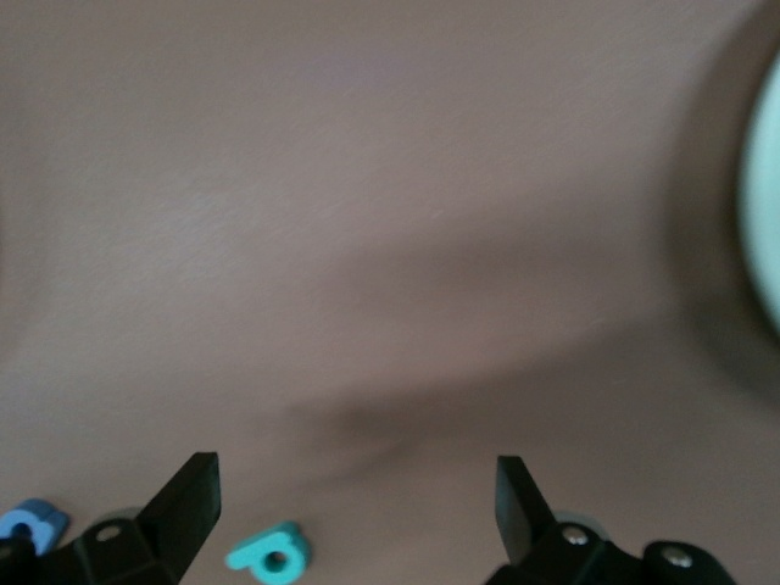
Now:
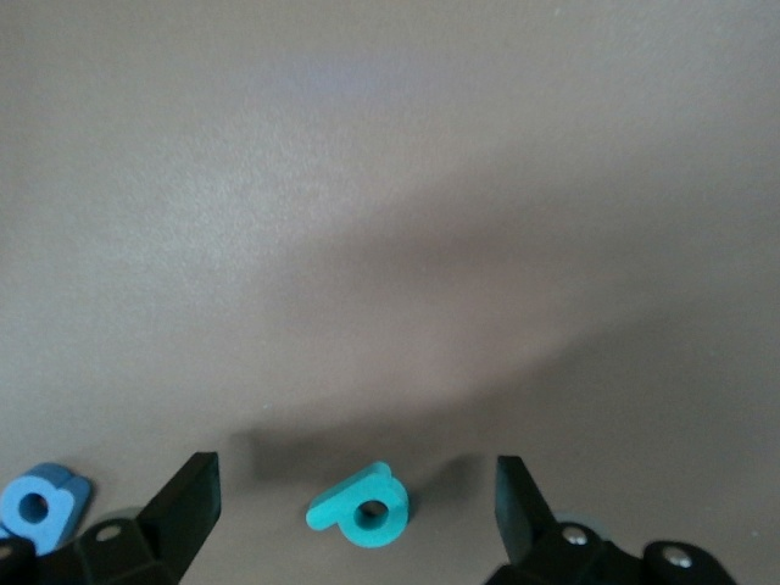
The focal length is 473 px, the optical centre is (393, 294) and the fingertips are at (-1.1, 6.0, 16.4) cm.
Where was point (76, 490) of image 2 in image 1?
[55, 522]
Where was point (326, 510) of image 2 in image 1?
[241, 555]
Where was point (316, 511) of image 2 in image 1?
[234, 555]
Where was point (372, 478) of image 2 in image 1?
[278, 535]
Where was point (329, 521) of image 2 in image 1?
[244, 563]
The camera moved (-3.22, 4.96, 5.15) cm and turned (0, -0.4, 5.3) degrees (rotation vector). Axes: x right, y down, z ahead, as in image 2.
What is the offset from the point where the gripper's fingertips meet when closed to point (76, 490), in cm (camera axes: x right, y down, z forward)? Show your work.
In image 1: (55, 522)
Lens distortion: small
Without the rotation = (55, 522) rotated by (0, 0.4, -5.3) degrees = (82, 551)
Parallax in y = 551 - 490 = 61 px
Pixels from centre = 551 - 294 = 257 px
Depth = (focal length * move down - pixels from centre * move ahead) / parallax = (473 * 4.96 - 257 * 5.15) / 61 = (2346.08 - 1323.55) / 61 = 1022.53 / 61 = 16.8 cm
Right of the camera: about -11.4 cm
Down from the camera: about 7.1 cm
From the fingertips = (right, down, depth) - fingertips = (-11.4, 7.1, 16.8) - (-1.1, 6.0, 16.4) = (-10.3, 1.1, 0.4) cm
Would the fingertips close on that exact spot? no
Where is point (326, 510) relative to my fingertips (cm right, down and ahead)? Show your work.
In image 1: (241, 555)
Lens distortion: small
Without the rotation = (241, 555) rotated by (0, 0.4, -5.3) degrees = (269, 567)
Parallax in x = 269 - 326 = -57 px
Pixels from centre = 269 - 393 = -124 px
Depth = (focal length * move right - pixels from centre * move ahead) / parallax = (473 * (-3.22) - (-124) * 5.15) / (-57) = (-1523.06 - (-638.6)) / (-57) = -884.46 / (-57) = 15.5 cm
Right of the camera = (x - centre x) * depth / focal length = (326 - 393) * 15.5 / 473 = -2.2 cm
Down from the camera = (y - centre y) * depth / focal length = (510 - 294) * 15.5 / 473 = 7.1 cm
From the fingertips = (right, down, depth) - fingertips = (-2.2, 7.1, 15.5) - (-1.1, 6.0, 16.4) = (-1.1, 1.1, -0.9) cm
Would the fingertips close on that exact spot? maybe
